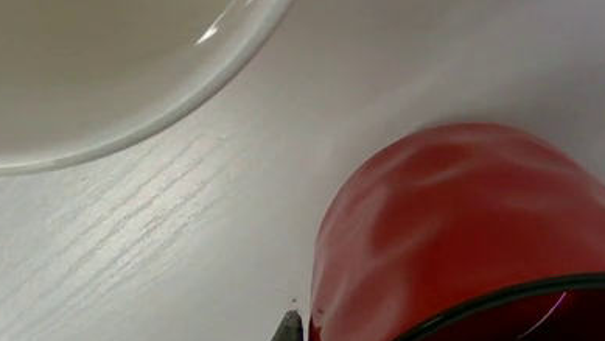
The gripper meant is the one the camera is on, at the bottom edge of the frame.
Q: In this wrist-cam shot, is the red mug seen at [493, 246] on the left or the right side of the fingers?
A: right
